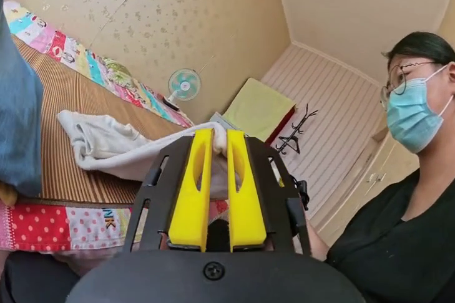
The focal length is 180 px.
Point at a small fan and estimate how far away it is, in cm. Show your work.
Pixel: (185, 85)
Opposite edges: (168, 85), (200, 87)
Apparent span = √((200 − 168)² + (87 − 85)²) = 32 px
True span ≈ 38.9 cm
Distance = focal length × true span ÷ apparent span = 180 × 38.9 ÷ 32 = 218.8 cm
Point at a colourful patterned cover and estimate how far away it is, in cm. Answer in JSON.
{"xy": [112, 78], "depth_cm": 129.5}
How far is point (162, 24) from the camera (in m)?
1.676
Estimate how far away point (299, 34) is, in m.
2.999
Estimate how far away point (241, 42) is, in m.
2.589
